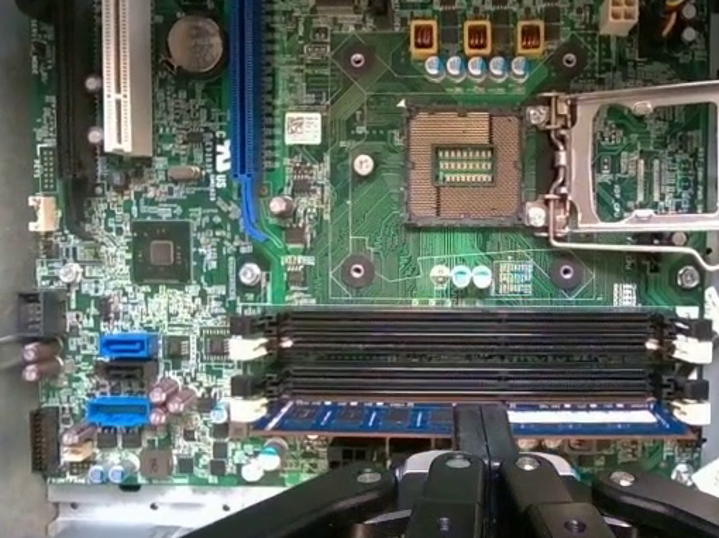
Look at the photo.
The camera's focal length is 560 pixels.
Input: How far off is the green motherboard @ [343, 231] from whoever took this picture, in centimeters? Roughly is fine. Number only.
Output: 20
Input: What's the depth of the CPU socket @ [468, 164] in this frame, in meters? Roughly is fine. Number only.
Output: 0.20
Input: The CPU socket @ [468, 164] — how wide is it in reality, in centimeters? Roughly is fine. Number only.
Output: 4
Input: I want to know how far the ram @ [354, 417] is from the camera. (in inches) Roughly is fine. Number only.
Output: 7
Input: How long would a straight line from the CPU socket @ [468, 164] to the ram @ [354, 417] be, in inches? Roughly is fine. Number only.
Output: 4
